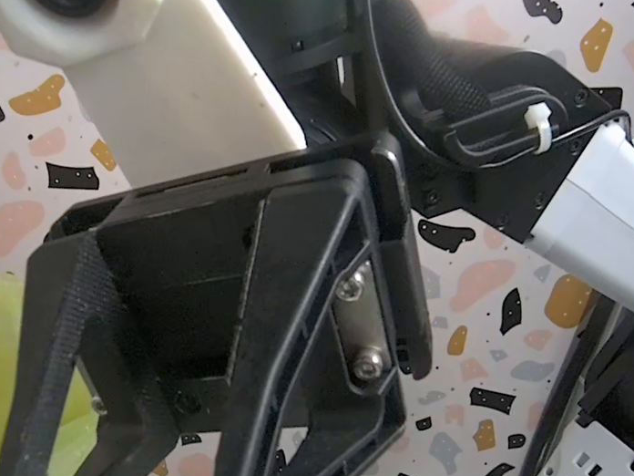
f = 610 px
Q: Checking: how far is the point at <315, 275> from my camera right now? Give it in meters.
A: I'd say 0.125 m.
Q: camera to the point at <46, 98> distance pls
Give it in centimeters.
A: The camera is 58.2 cm from the point at <46, 98>.
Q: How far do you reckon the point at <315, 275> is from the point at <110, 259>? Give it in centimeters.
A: roughly 6.4 cm
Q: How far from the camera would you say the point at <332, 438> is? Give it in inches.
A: Roughly 5.7 in.
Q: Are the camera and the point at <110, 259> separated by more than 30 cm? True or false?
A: false
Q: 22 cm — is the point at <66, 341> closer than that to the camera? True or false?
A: true
